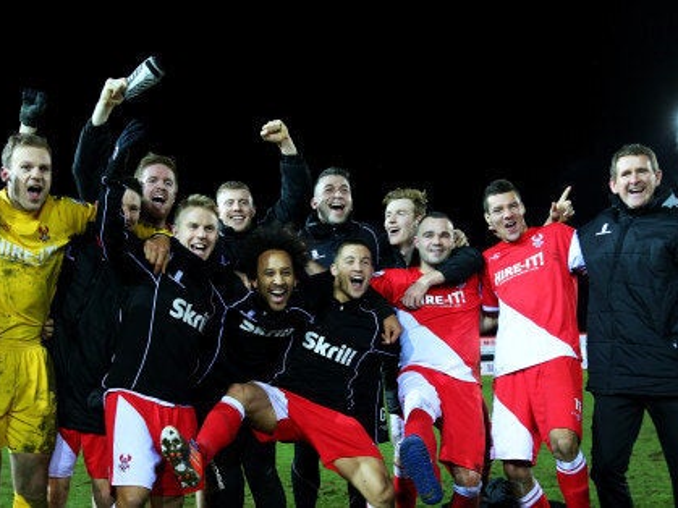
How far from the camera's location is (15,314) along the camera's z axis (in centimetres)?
441

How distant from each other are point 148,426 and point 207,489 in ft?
3.79

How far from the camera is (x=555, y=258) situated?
5.81 metres

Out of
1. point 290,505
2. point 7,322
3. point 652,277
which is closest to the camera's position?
point 7,322

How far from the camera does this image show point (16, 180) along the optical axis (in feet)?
14.9

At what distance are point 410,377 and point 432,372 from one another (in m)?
0.17

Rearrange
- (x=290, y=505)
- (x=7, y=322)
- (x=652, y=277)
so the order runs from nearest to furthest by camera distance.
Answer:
(x=7, y=322)
(x=652, y=277)
(x=290, y=505)

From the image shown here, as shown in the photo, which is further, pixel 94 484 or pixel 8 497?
pixel 8 497

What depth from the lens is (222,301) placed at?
505cm

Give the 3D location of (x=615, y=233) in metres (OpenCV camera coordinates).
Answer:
(1.81, -0.13, 5.47)

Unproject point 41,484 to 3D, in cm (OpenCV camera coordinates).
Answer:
(-166, 129, 441)

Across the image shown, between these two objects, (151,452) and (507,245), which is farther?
(507,245)

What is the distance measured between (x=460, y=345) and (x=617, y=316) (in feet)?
3.66

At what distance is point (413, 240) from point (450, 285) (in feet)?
2.28

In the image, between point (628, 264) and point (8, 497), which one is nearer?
point (628, 264)

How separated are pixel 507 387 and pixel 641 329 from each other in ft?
3.24

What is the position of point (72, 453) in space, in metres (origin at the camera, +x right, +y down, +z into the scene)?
(-1.68, 1.26, 4.99)

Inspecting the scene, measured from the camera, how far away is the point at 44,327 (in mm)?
4624

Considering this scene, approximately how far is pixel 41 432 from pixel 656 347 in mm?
3711

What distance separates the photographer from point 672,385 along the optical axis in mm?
5078

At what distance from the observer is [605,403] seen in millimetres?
5322

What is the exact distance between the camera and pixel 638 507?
258 inches

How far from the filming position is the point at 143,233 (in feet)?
17.8
